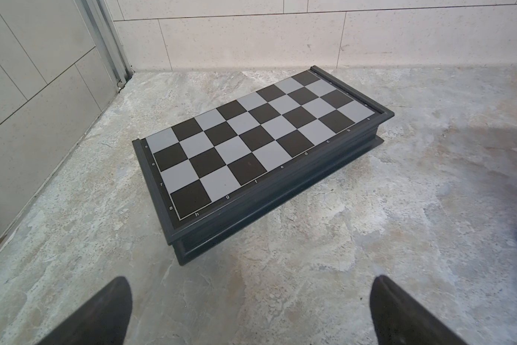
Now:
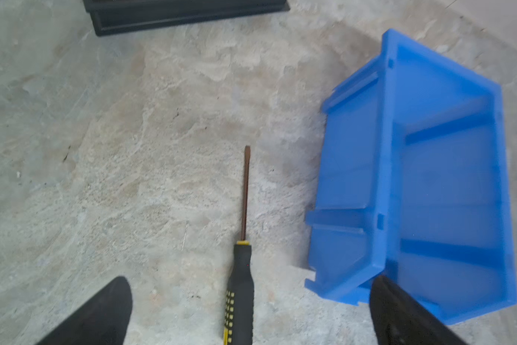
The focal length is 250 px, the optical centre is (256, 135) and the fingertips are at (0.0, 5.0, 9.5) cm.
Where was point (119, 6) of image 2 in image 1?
[203, 221]
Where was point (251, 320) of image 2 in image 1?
out of view
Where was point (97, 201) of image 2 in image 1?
out of view
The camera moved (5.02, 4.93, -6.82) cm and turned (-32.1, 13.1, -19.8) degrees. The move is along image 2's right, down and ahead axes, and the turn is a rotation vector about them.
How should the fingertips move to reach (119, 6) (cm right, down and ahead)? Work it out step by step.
Match in image 1: (203, 221)
Lens distortion: small, but non-square pixels can throw off triangulation
Estimated depth: about 24.6 cm
Right of the camera: about -13.4 cm
Down from the camera: about -11.9 cm
From the fingertips = (right, down, depth) - fingertips = (-13.4, -11.9, 24.6) - (0.0, 5.0, 9.5) = (-13.4, -16.9, 15.1) cm
Would the fingertips close on that exact spot? no
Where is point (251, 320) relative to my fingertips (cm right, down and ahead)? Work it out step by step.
Match in image 1: out of view, so can't triangulate
Estimated depth: about 23.4 cm
Right of the camera: about -0.4 cm
Down from the camera: about 16.2 cm
From the fingertips = (right, down, depth) - fingertips = (-0.4, 16.2, 23.4) - (0.0, 5.0, 9.5) = (-0.4, 11.2, 13.9) cm
Would the fingertips close on that exact spot? no
